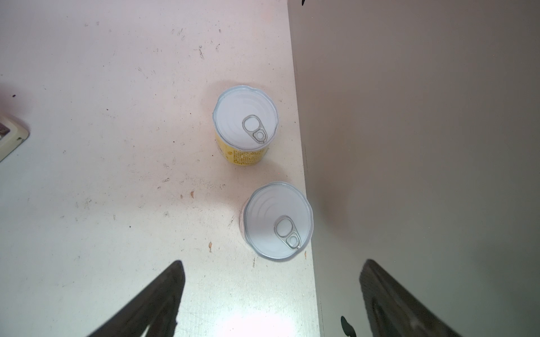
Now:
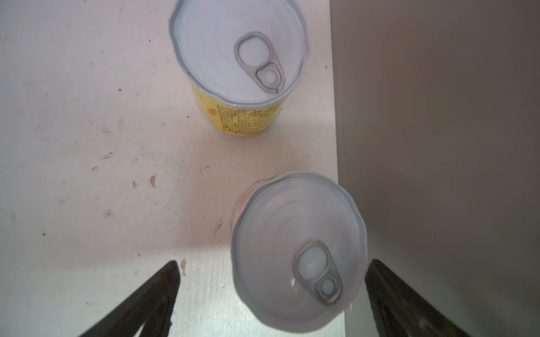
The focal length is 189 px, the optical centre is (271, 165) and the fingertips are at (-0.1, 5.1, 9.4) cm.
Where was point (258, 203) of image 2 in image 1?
[255, 198]
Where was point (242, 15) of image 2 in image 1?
[246, 107]
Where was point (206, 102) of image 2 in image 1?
[227, 149]
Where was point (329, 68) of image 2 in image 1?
[297, 122]
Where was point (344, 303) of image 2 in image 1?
[301, 248]
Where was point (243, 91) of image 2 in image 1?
[246, 143]
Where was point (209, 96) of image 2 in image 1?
[230, 146]
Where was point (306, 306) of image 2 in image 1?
[282, 249]
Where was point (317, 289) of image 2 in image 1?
[287, 241]
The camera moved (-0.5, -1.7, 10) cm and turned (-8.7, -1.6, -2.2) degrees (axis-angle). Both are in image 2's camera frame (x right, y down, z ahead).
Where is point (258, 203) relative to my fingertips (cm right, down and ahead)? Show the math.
Match in image 1: (255, 198)
Lens distortion: small
Without the rotation = (255, 198) rotated by (8.7, 1.6, 2.2) degrees = (260, 168)
Disparity in y = 168 - 203 = -35 px
Pixels from centre = 168 - 165 = 3 px
Depth = (focal length * move down - pixels from centre * move ahead) / disparity = (189 * (-1.7) - 3 * 10) / (-35) = (-321.3 - 30) / (-35) = -351.3 / (-35) = 10.0 cm
Right of the camera = (x - centre x) * depth / focal length = (258 - 271) * 10.0 / 189 = -0.7 cm
Down from the camera = (y - centre y) * depth / focal length = (203 - 165) * 10.0 / 189 = 2.0 cm
Offset = (right, down, depth) - fingertips = (-0.7, 2.0, 10.0) - (-0.1, 5.1, 9.4) = (-0.6, -3.1, 0.6) cm
Between the fingers? no
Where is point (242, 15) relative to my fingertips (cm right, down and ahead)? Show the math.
Match in image 1: (246, 107)
Lens distortion: small
Without the rotation = (246, 107) rotated by (8.7, 1.6, 2.2) degrees = (253, 73)
Disparity in y = 73 - 15 = 58 px
Pixels from centre = 73 - 165 = -92 px
Depth = (focal length * move down - pixels from centre * move ahead) / disparity = (189 * (-1.7) - (-92) * 10) / 58 = (-321.3 - (-920)) / 58 = 598.7 / 58 = 10.3 cm
Right of the camera ≈ -1.6 cm
Down from the camera ≈ -7.7 cm
Offset = (right, down, depth) - fingertips = (-1.6, -7.7, 10.3) - (-0.1, 5.1, 9.4) = (-1.5, -12.8, 0.9) cm
Between the fingers? no
